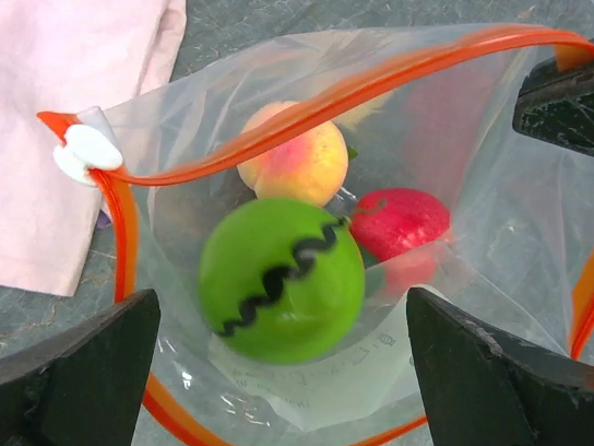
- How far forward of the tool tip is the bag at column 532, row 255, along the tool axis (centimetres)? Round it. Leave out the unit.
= 18
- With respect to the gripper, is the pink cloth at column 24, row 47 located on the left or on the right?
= left
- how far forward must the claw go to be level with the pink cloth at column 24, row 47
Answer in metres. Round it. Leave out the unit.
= 0.23
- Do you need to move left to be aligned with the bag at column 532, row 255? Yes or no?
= no
